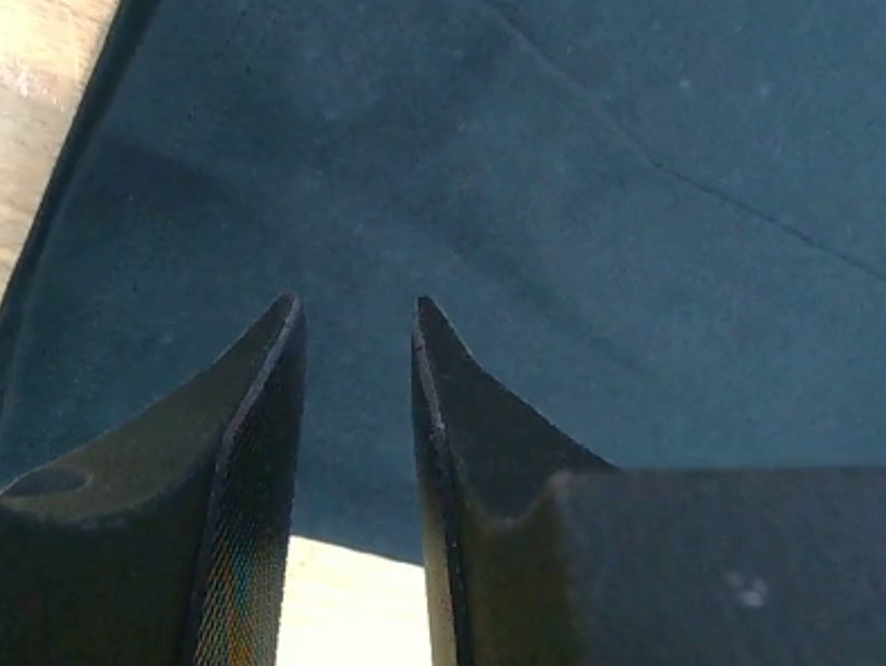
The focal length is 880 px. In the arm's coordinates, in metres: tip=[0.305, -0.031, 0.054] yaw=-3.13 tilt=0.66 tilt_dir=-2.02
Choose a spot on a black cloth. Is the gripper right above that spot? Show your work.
Black cloth: pixel (633, 7)
Going straight down, the gripper lands at: (297, 240)
Gap right in the picture: about 0.076 m
Gap up in the picture: about 0.046 m
Picture right, in the arm's axes = (cos(yaw), sin(yaw)) = (cos(-3.13), sin(-3.13)) = (-1.000, -0.012)
Picture up, in the arm's axes = (-sin(yaw), cos(yaw)) = (0.012, -1.000)
Move = gap right * picture right + gap up * picture up = 0.076 * (-1.000, -0.012) + 0.046 * (0.012, -1.000) = (-0.075, -0.047) m
Target = tip + move = (0.305, -0.031) + (-0.075, -0.047) = (0.230, -0.078) m
Distance to move = sqrt((-0.075)^2 + (-0.047)^2) = 0.089 m
Lined up (within 0.02 m)? 0.089 >= 0.02, so no
